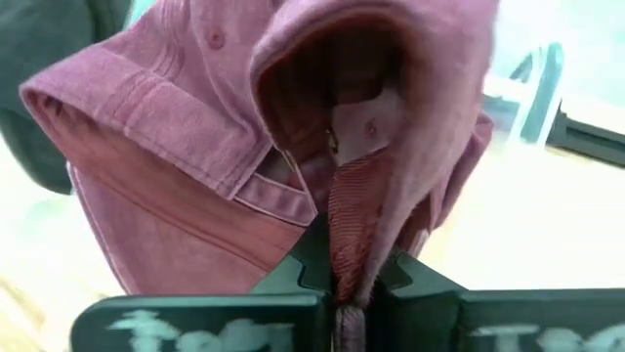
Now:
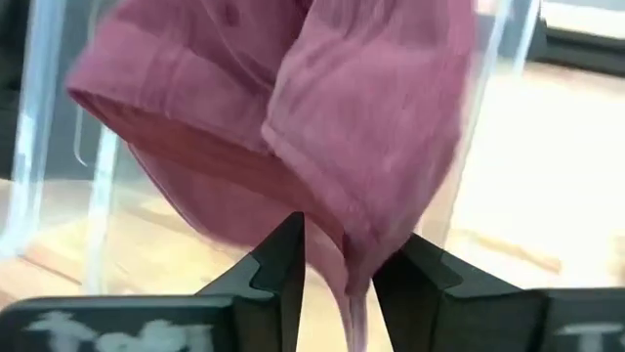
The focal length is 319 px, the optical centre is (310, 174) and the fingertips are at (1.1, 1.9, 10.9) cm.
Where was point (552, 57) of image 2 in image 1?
[570, 147]
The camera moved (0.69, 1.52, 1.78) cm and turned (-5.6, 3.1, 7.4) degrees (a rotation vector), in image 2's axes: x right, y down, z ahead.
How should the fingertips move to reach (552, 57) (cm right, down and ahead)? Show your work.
Match in image 1: (570, 147)
Lens distortion: small
With the camera's turn undone = (570, 147) rotated by (5.6, -3.1, -7.4) degrees = (539, 85)
Disparity in y = 85 - 57 = 28 px
Pixels from centre = 85 - 174 = -89 px
Depth = (focal length × move down - pixels from centre × move ahead) / disparity = (319 × 1.52 - (-89) × 1.78) / 28 = (484.88 - (-158.42)) / 28 = 643.3 / 28 = 23.0 cm
Right of the camera ≈ 17.7 cm
Down from the camera ≈ -8.6 cm
Offset = (right, down, depth) - fingertips = (17.7, -8.6, 23.0) - (1.1, 1.9, 10.9) = (16.6, -10.5, 12.1) cm
Would the fingertips close on that exact spot? no
